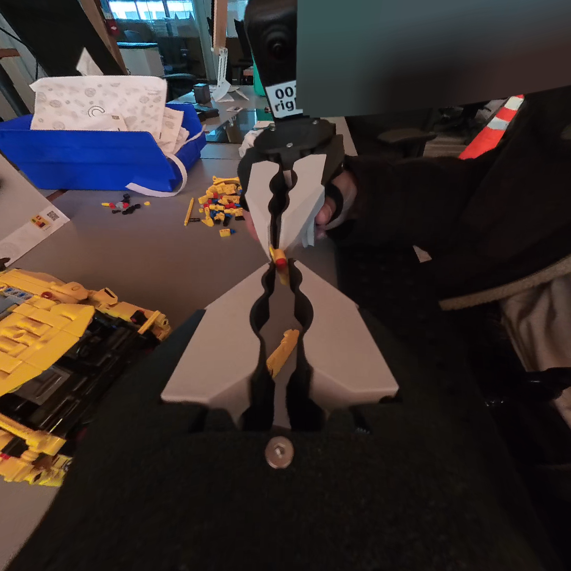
In this image, the depth of the small yellow brick assembly at (280,262) is roughly 14.0 cm.
Of the grey table at (139,247) and the part-built yellow brick car at (46,333), nearest the camera position is the part-built yellow brick car.
In camera coordinates, the blue bin at (92,160) has a depth of 41.1 cm.
Between the surface at (157,187) and the surface at (451,293), the object deeper in the scene is the surface at (157,187).
From where the picture was taken, the surface at (86,466) is about 5.1 cm away.
From the camera's viewpoint, the farther of the surface at (488,208) and the surface at (104,81) is the surface at (104,81).
